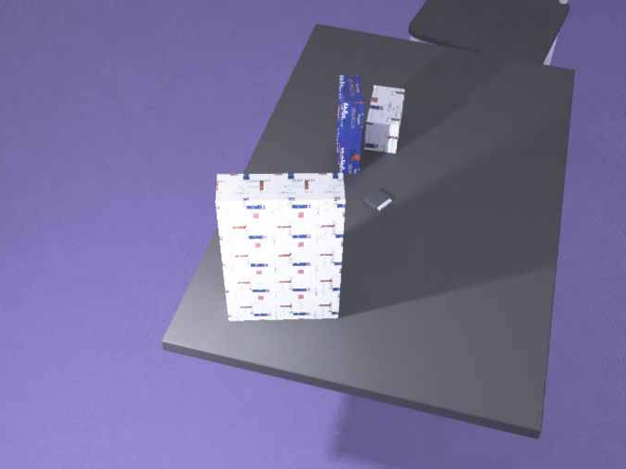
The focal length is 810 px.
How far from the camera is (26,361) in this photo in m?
2.244

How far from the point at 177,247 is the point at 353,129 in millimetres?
1129

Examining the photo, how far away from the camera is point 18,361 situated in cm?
224.4

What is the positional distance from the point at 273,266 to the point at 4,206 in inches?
64.92

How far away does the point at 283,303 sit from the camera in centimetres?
135.2

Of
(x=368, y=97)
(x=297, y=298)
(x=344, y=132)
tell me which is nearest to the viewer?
(x=297, y=298)

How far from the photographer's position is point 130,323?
2.333 m

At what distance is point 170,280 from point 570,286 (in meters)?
1.218

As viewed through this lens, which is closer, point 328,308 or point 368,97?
point 328,308

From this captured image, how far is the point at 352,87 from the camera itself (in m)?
1.521

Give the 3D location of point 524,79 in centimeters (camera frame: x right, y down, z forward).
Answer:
(49.1, -35.9, 184.8)

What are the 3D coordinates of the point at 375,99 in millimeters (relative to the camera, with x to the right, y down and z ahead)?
(131, -282, 1671)

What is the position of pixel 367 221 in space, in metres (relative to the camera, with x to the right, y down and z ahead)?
(0.104, -0.026, 1.543)

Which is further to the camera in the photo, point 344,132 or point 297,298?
point 344,132

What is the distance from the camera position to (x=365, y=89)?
1812 mm

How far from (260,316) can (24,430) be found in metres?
1.042

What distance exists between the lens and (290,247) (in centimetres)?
124.6

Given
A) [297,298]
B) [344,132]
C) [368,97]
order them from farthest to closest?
[368,97] → [344,132] → [297,298]

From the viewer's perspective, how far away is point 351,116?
59.72 inches

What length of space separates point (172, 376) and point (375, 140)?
0.957 meters

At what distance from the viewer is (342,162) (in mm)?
1603

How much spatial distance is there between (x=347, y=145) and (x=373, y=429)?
87.9 cm
